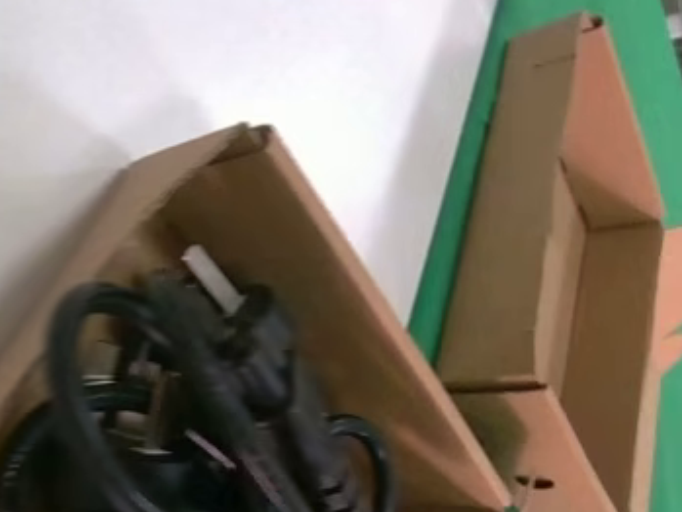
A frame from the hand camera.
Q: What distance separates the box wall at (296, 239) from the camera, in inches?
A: 7.6 in.
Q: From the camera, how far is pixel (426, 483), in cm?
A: 28.1 cm.
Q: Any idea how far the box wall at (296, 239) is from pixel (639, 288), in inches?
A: 16.0 in.
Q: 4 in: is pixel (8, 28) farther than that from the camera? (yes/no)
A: Yes.
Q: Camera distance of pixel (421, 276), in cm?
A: 37.2 cm.
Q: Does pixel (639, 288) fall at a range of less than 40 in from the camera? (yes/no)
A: Yes.
